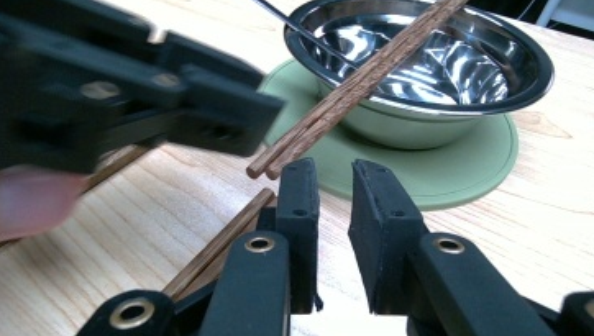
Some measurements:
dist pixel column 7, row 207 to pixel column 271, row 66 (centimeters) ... 20
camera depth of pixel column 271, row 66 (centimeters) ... 26
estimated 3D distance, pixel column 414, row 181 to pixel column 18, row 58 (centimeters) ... 16
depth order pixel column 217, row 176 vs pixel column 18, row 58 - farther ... pixel column 217, row 176
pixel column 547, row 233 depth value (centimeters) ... 16
